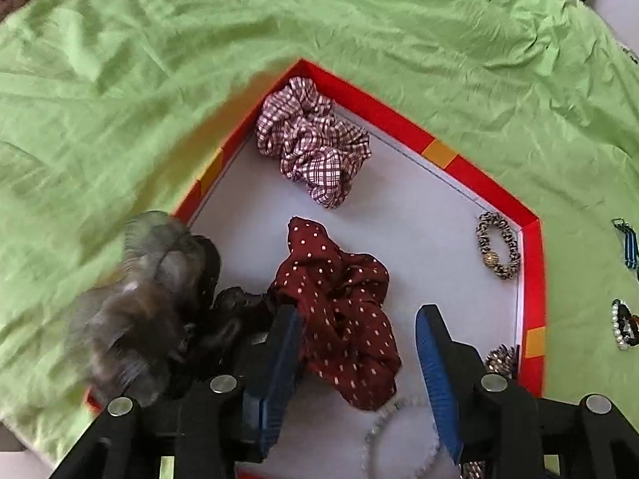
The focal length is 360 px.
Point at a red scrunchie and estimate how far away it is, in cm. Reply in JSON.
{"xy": [345, 310], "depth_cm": 17.1}
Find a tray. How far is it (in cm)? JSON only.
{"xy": [533, 263], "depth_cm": 29.5}
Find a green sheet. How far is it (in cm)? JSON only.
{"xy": [305, 8], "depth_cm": 34.8}
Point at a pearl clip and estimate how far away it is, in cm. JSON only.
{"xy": [630, 325], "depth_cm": 35.0}
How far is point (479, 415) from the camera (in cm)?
6.4
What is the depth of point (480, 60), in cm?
46.6
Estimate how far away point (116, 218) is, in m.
0.162
